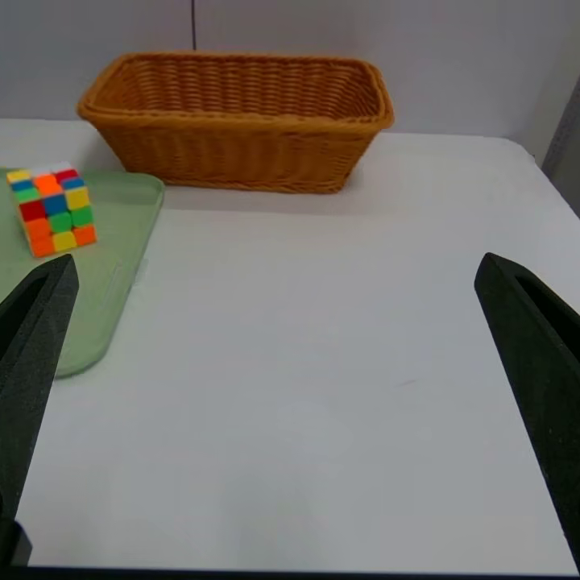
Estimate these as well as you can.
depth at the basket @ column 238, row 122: 44.9cm
